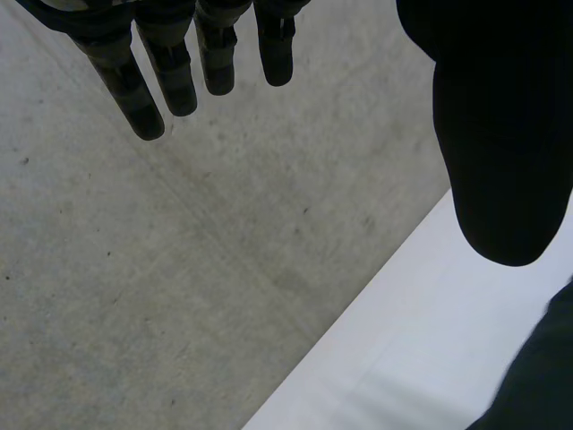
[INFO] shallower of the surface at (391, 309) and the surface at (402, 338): surface at (402, 338)
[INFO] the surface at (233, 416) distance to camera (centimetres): 51.1
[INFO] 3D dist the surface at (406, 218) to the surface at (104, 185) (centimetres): 51.5
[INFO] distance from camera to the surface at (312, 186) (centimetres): 61.3
